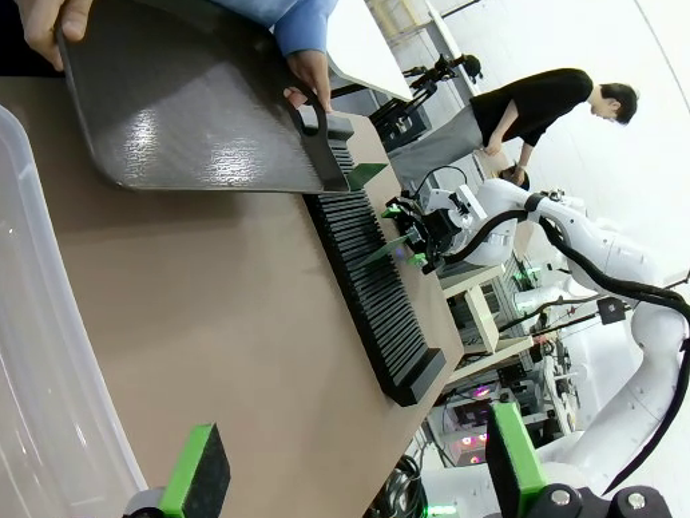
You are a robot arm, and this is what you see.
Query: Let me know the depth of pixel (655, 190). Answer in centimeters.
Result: 325.6 centimeters
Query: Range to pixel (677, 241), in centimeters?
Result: 324.3 centimeters
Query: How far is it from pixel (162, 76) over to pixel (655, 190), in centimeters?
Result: 386.6 centimeters
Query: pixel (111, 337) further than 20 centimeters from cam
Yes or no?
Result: Yes
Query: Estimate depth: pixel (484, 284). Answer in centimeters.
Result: 289.8 centimeters
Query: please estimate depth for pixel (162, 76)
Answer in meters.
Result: 0.443 meters
